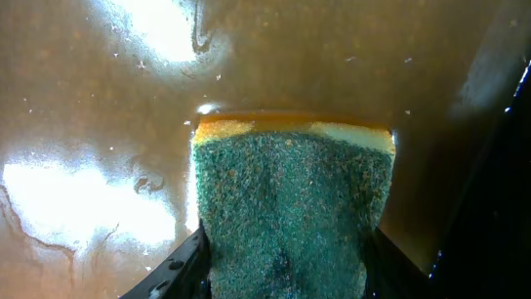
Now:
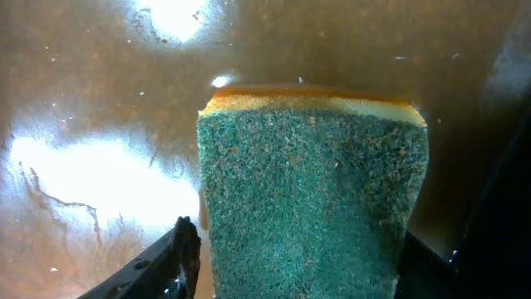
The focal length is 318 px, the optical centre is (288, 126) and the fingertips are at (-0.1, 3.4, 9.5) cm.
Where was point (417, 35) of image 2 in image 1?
[389, 62]
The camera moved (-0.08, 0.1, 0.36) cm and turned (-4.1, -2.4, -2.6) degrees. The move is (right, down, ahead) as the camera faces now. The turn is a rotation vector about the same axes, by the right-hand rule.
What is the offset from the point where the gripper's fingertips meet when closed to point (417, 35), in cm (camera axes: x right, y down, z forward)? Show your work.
Same point in image 1: (389, 62)
Lens distortion: small
Without the rotation = (389, 62) rotated by (4.1, 2.4, 2.6) degrees = (409, 42)
Disparity in x = 409 - 417 = -8 px, too small to triangulate
Depth by eye ≈ 9.3 cm
Right of the camera = (x - centre x) * depth / focal length = (417 - 288) * 9.3 / 318 = 3.8 cm
Down from the camera = (y - centre y) * depth / focal length = (35 - 126) * 9.3 / 318 = -2.7 cm
Offset = (right, down, depth) - fingertips = (3.8, -2.7, 9.3) - (-0.1, 3.4, 9.5) = (3.9, -6.1, -0.2) cm
Would closing now pinch that exact spot? no
